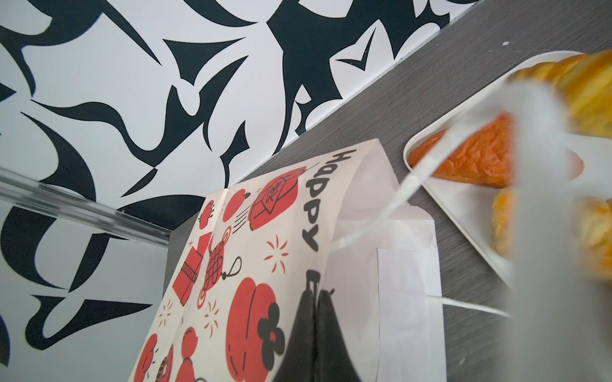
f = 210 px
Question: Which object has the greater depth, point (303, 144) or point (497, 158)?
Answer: point (303, 144)

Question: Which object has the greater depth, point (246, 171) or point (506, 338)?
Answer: point (246, 171)

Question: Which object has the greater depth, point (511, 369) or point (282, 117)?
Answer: point (282, 117)

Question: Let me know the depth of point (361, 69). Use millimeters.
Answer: 421

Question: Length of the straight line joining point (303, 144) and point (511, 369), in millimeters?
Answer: 375

